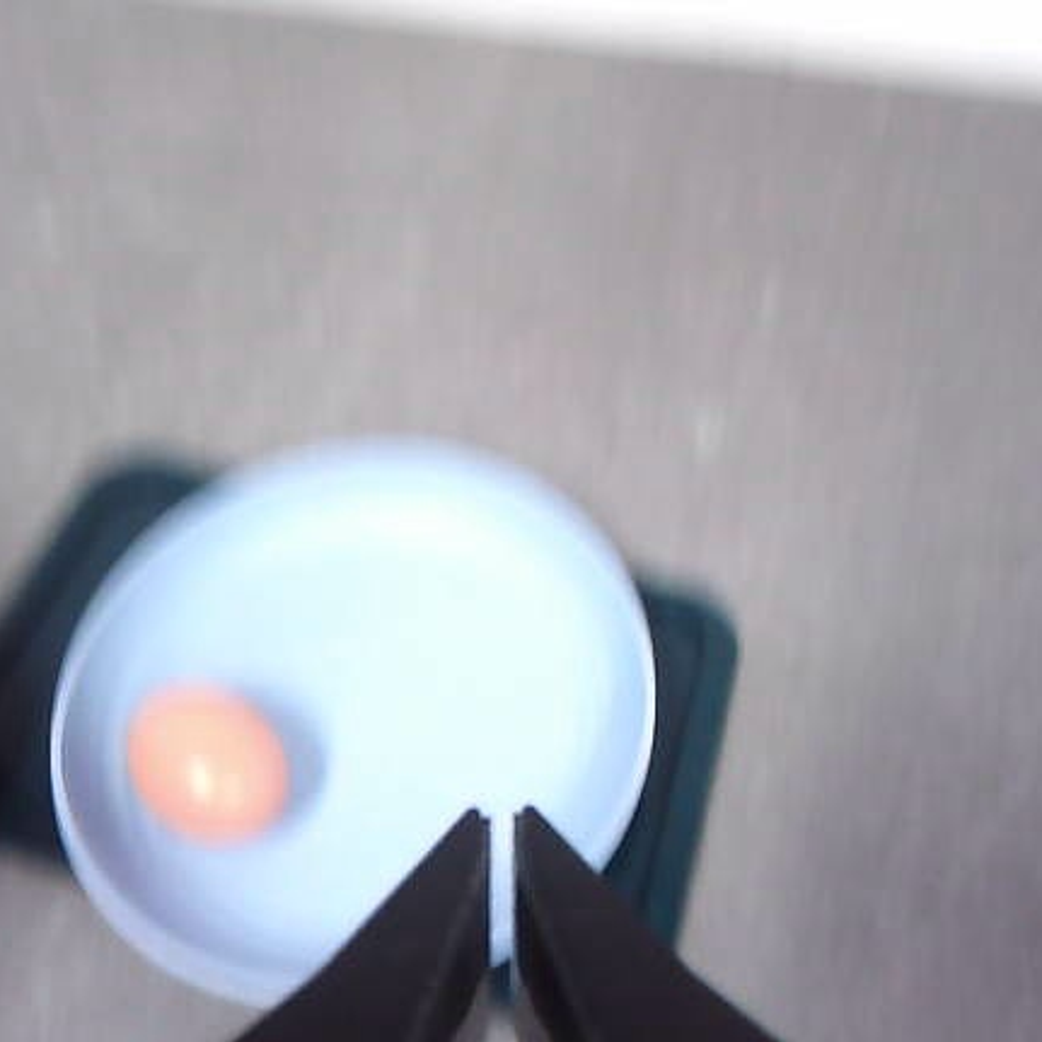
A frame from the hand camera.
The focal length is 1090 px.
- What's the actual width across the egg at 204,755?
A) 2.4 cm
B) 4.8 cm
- B
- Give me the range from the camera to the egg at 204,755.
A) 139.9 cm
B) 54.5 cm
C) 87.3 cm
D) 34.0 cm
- D
